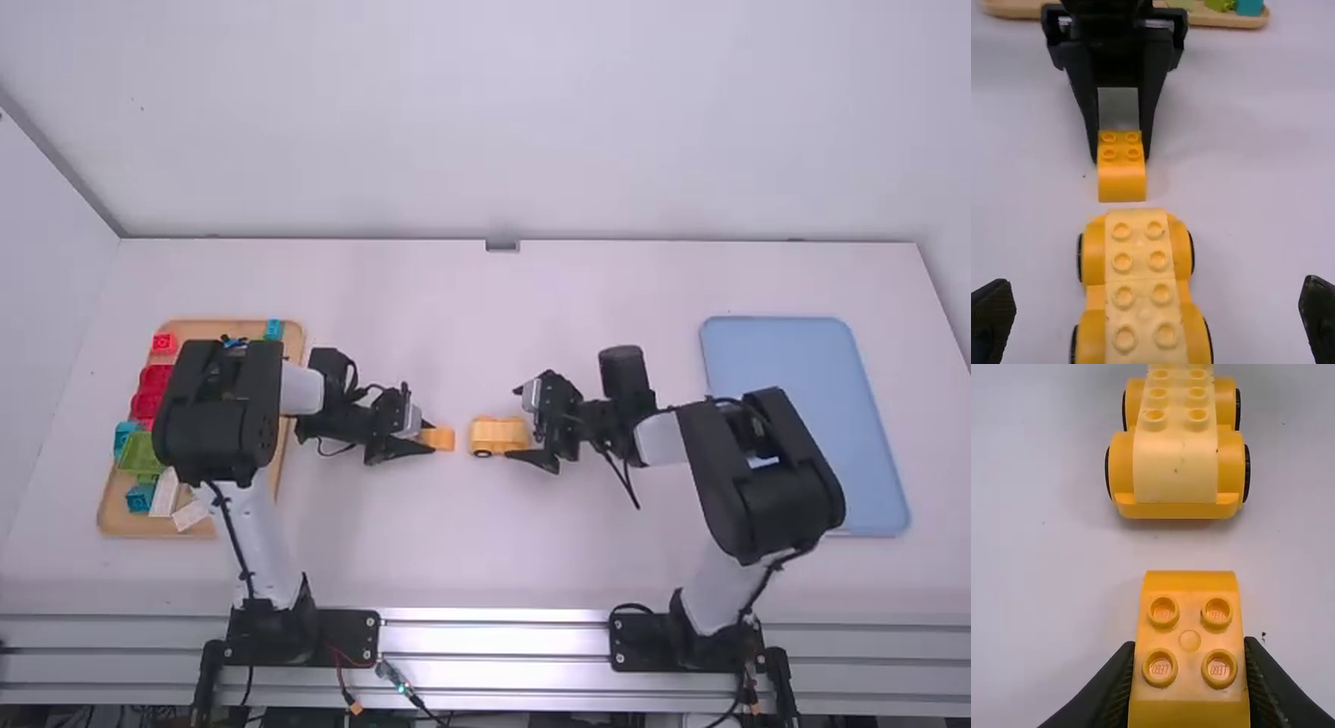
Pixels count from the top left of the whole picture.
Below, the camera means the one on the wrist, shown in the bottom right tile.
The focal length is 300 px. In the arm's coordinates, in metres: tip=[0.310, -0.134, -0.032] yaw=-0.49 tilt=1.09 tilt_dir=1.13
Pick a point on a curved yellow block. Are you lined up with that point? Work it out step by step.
Curved yellow block: pixel (1189, 641)
Spot straight below the gripper: (1190, 656)
Offset right in the image: about 0.000 m
Offset up in the image: about 0.001 m
Image right, in the arm's axes = (cos(yaw), sin(yaw)) = (cos(-0.49), sin(-0.49)) = (0.882, -0.471)
Image up, in the arm's axes = (-sin(yaw), cos(yaw)) = (0.471, 0.882)
Move = offset right * image right + offset up * image up = 0.000 * (0.882, -0.471) + 0.001 * (0.471, 0.882) = (0.000, 0.001) m
Goal = tip + move = (0.310, -0.134) + (0.000, 0.001) = (0.310, -0.133) m
Length of the move = sqrt(0.000^2 + 0.001^2) = 0.001 m
Lined up (within 0.02 m)? 0.001 < 0.02, so yes
